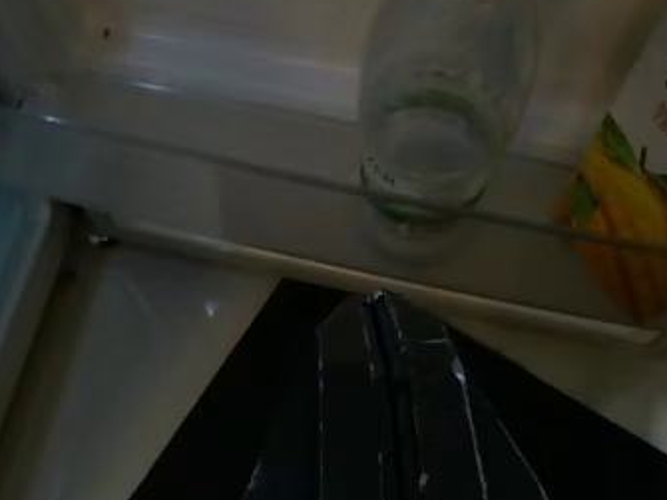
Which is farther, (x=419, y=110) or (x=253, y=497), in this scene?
(x=419, y=110)

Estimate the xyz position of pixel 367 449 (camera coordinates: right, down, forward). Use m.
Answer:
(0.003, 0.019, 0.076)

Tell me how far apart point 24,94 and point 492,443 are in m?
0.424

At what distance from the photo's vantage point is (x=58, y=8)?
1.384ft

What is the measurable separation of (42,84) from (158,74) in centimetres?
6.5

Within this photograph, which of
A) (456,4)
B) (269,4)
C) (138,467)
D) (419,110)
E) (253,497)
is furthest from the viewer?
(138,467)

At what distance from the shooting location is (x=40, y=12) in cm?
41.5

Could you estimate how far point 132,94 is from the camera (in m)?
0.456

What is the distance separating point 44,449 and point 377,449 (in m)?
0.707

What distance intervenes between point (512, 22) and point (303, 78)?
0.201m

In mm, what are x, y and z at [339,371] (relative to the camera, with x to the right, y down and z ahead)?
(1, 13, 84)

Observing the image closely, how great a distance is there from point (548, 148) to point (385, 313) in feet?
1.135

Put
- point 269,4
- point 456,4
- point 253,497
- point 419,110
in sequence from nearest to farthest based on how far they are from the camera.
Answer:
1. point 253,497
2. point 456,4
3. point 419,110
4. point 269,4

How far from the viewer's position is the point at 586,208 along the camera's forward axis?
37.2 centimetres

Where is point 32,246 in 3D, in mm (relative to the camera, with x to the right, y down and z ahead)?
(-264, -3, 695)

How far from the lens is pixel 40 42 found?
0.428 meters

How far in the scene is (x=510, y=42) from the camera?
24.9 cm

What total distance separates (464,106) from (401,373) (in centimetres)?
21.4

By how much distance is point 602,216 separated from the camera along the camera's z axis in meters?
0.359

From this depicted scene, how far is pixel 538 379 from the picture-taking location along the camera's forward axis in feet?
2.358

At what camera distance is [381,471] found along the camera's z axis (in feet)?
0.242

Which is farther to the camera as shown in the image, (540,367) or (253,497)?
(540,367)

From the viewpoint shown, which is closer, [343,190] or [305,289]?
[343,190]
